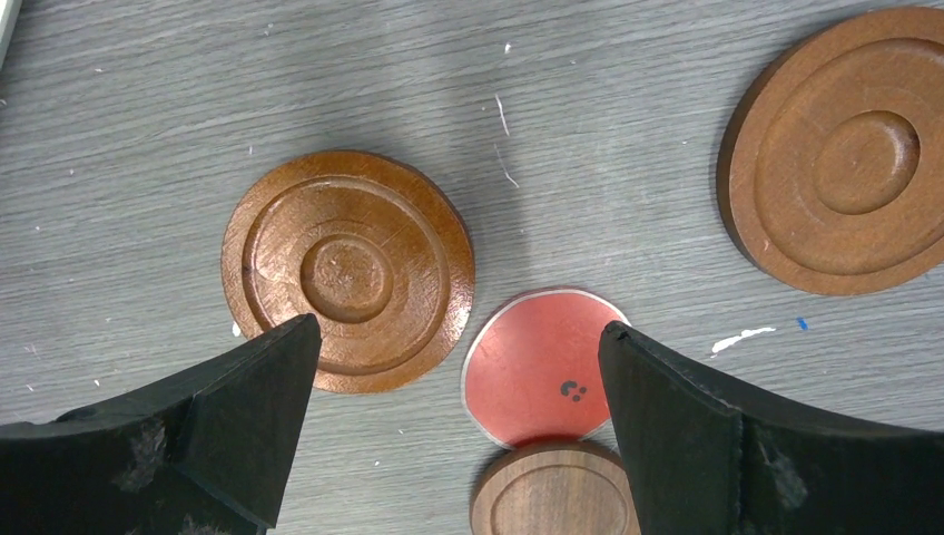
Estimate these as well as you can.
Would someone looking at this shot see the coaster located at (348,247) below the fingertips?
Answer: no
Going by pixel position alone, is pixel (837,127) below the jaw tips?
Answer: no
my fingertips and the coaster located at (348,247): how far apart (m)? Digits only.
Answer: 0.078
